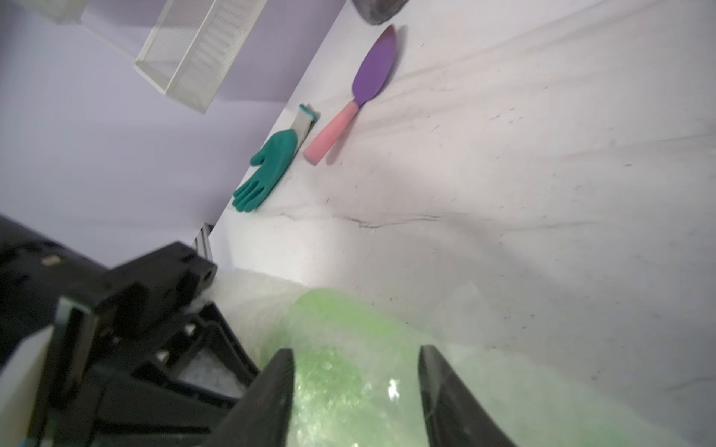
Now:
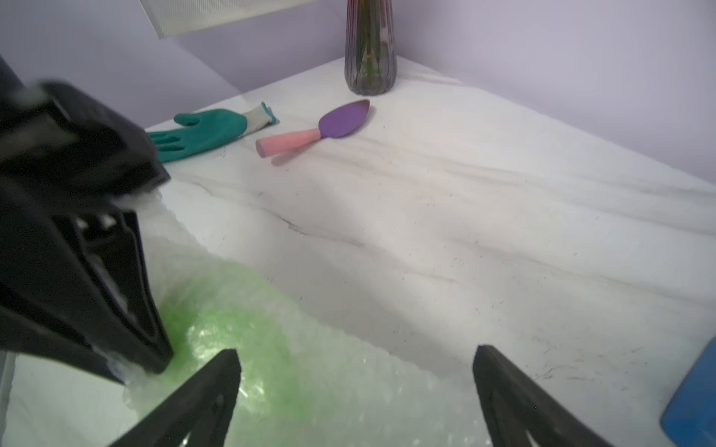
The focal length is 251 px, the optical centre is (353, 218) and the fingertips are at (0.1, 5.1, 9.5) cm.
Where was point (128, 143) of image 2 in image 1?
[149, 286]
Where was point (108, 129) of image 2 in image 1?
[132, 286]
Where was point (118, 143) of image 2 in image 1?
[145, 290]
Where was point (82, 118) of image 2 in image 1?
[103, 298]
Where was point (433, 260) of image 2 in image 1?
[540, 202]
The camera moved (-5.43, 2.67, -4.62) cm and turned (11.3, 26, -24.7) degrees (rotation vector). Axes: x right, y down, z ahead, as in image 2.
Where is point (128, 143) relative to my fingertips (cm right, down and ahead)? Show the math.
Match in image 1: (149, 286)
Lens distortion: small
With the camera's turn undone = (149, 286) rotated by (-11.3, -26, 24.7) degrees = (-262, 203)
Parallax in x = -262 − 128 = -390 px
Pixels from centre = -262 − 353 = -615 px
Depth = (focal length × move right − pixels from centre × move ahead) / parallax = (251 × (-5.43) − (-615) × (-4.62)) / (-390) = (-1362.93 − 2841.3) / (-390) = -4204.23 / (-390) = 10.8 cm
Right of the camera ≈ -9.7 cm
Down from the camera ≈ -3.0 cm
Offset = (right, down, depth) − fingertips = (-9.7, -3.0, 10.8) − (0.1, 5.1, 9.5) = (-9.8, -8.1, 1.3) cm
Would closing now pinch that exact spot? no
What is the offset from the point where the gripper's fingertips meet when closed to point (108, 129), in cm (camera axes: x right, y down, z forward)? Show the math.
Match in image 1: (132, 286)
Lens distortion: small
With the camera's turn undone = (132, 286) rotated by (-11.3, -26, 24.7) degrees = (-325, 186)
Parallax in x = -325 − 108 = -433 px
Pixels from centre = -325 − 353 = -678 px
Depth = (focal length × move right − pixels from centre × move ahead) / parallax = (251 × (-5.43) − (-678) × (-4.62)) / (-433) = (-1362.93 − 3132.36) / (-433) = -4495.29 / (-433) = 10.4 cm
Right of the camera ≈ -10.2 cm
Down from the camera ≈ -3.5 cm
Offset = (right, down, depth) − fingertips = (-10.2, -3.5, 10.4) − (0.1, 5.1, 9.5) = (-10.3, -8.6, 0.9) cm
Would closing now pinch that exact spot? no
